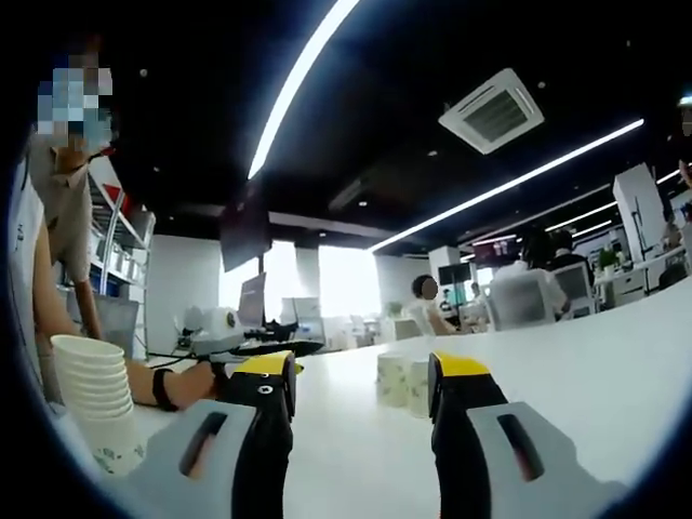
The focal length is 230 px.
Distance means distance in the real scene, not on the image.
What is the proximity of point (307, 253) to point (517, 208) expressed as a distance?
5.115 metres

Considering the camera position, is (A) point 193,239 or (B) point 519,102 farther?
(A) point 193,239

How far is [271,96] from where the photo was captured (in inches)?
69.84

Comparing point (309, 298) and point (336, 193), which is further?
point (309, 298)

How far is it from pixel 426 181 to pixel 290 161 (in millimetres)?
2099

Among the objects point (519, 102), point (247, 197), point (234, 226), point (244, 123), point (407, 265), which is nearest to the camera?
point (247, 197)

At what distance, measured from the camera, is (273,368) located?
8.4cm

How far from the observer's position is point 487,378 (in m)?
0.071

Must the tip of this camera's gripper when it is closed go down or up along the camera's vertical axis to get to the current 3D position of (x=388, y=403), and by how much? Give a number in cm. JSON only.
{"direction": "down", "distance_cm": 18.5}

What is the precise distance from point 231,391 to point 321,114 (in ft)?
8.469

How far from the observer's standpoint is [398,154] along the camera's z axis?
282.7 centimetres

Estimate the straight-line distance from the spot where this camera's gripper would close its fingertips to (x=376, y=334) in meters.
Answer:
4.630

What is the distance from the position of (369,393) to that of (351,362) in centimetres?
31.8

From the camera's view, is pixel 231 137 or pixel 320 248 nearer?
pixel 231 137

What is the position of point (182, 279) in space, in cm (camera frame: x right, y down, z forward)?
(-367.2, 59.4, 372.3)

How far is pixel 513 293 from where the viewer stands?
1.051 meters

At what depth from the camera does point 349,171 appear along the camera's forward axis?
3164 mm

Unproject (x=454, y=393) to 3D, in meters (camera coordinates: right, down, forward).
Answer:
(0.036, 0.053, 0.069)

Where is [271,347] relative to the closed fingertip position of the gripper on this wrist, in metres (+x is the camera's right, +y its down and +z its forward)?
(-0.140, 0.089, 0.176)

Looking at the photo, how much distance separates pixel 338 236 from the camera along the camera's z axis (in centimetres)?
549.4

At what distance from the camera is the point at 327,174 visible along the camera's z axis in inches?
126.60

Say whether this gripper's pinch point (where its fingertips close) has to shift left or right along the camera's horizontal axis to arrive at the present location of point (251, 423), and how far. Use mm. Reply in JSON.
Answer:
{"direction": "left", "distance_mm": 43}

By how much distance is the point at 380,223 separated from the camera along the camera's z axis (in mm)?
4942

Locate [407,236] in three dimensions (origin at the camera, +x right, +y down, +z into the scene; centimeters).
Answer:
(119.7, -36.5, 554.3)

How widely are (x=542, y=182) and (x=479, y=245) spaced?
2429 mm

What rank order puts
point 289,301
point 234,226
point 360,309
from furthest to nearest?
point 360,309, point 289,301, point 234,226

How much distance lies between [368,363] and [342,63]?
2193 millimetres
